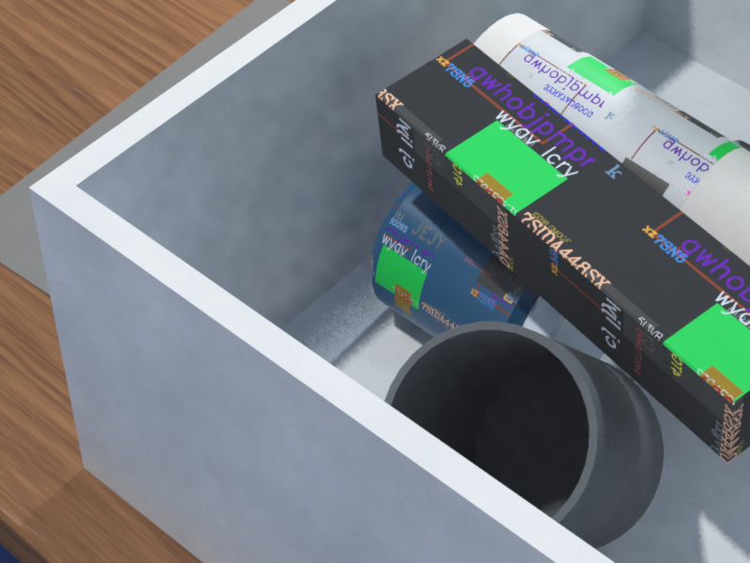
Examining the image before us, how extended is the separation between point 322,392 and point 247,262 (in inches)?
7.57

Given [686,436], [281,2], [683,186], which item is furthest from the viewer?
[281,2]

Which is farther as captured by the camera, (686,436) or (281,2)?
(281,2)

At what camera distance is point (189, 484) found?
0.709 m

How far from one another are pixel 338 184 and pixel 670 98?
0.718ft

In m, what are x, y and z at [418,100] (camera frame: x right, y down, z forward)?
(0.017, -0.072, 0.722)

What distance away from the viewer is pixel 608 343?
26.52 inches

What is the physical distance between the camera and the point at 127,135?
26.38 inches

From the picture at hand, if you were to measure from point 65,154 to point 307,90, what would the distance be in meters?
0.209

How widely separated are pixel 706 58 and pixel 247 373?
41.8cm

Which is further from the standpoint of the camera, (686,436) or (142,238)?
(686,436)

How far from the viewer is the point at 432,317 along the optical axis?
78.1cm

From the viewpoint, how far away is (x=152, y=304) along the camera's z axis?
63.7 centimetres

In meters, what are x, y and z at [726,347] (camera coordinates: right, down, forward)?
(0.122, 0.023, 0.633)

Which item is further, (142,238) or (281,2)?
(281,2)

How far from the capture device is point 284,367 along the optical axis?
1.959 ft

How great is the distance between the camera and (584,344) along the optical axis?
780 mm

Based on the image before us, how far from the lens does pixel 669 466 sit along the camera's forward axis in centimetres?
77.6

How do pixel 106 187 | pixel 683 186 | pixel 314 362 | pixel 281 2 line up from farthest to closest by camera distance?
1. pixel 281 2
2. pixel 683 186
3. pixel 106 187
4. pixel 314 362

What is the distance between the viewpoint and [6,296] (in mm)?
844

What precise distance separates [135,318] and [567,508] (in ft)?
0.552

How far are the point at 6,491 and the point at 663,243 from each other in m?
0.300

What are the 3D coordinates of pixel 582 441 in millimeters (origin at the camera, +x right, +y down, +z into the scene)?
(84, 65, 737)
